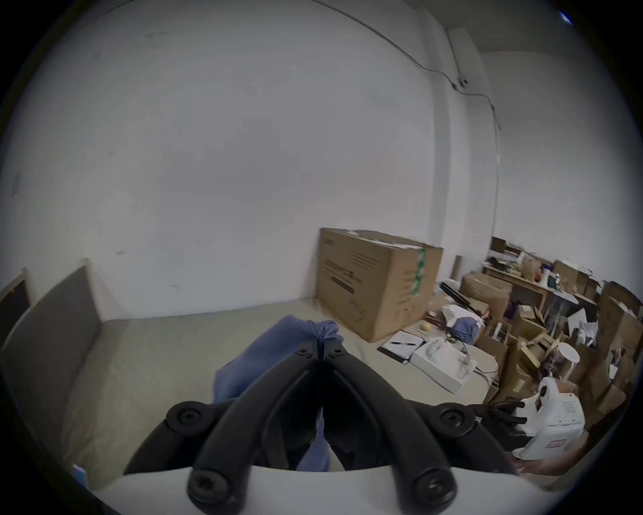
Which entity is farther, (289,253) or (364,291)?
(289,253)

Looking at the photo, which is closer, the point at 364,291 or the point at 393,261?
the point at 393,261

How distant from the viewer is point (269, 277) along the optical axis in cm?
117.0

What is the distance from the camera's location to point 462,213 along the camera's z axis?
2083 mm

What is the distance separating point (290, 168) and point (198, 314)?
103.2cm

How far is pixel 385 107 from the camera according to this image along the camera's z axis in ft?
4.124

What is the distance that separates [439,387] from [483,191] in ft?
8.845

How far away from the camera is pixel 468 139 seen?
1.811m

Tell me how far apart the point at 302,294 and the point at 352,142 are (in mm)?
1167

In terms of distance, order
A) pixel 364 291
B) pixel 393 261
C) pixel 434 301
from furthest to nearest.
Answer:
pixel 434 301, pixel 364 291, pixel 393 261

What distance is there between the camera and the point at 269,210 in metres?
1.064

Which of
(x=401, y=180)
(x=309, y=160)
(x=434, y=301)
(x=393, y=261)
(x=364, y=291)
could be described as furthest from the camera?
(x=401, y=180)

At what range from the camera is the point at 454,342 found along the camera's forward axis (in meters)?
0.856

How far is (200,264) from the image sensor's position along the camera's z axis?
3.028 feet

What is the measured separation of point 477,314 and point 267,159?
1.777 metres

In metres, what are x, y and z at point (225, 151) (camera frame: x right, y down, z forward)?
(-0.518, -0.579, 0.836)

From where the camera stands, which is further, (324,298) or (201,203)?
(324,298)

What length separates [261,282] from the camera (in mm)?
1145

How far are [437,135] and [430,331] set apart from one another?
2.167 metres

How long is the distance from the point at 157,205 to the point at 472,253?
338.1 cm

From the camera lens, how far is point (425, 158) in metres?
1.669

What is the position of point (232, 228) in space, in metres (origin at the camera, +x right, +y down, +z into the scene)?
(-0.495, -0.166, 0.977)

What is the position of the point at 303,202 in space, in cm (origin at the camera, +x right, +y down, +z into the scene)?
(-11.8, -35.5, 116.0)
